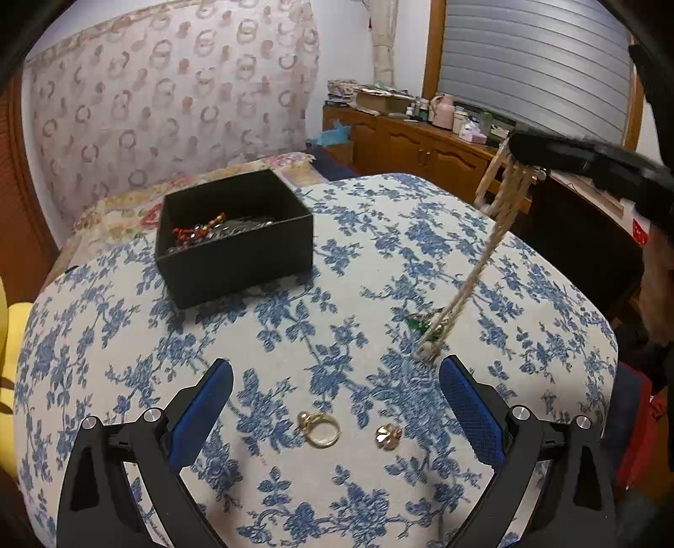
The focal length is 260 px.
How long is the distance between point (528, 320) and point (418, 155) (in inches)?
56.10

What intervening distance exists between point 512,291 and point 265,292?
25.0 cm

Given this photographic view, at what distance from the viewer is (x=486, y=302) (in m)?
0.219

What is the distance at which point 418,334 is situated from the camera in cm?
19.2

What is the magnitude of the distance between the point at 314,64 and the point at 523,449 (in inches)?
93.18

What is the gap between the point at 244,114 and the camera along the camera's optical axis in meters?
1.560

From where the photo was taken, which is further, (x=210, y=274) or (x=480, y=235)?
(x=480, y=235)

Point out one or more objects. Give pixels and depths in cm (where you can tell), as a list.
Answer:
- pearl necklace (485, 253)
- blue-flowered cloth (127, 337): 16.4 cm
- black box (236, 253): 18.4 cm
- small gold earring (388, 432): 13.6 cm
- gold ring (321, 429)
- wooden dresser (421, 143): 128.4 cm

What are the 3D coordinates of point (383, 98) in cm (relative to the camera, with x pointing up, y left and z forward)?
(123.8, -31.0, 135.3)

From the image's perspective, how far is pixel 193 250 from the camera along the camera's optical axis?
16.3cm

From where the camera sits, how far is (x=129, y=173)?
4.291ft

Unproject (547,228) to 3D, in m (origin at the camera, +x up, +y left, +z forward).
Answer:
(0.172, -0.617, 0.559)

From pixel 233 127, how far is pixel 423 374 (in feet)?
6.860

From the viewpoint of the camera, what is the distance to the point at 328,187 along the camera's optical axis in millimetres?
371

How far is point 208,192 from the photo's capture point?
249 millimetres

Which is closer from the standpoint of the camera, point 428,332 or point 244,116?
point 428,332

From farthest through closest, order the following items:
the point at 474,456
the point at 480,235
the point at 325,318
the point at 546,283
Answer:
the point at 480,235 → the point at 546,283 → the point at 325,318 → the point at 474,456

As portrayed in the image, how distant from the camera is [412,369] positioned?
170mm
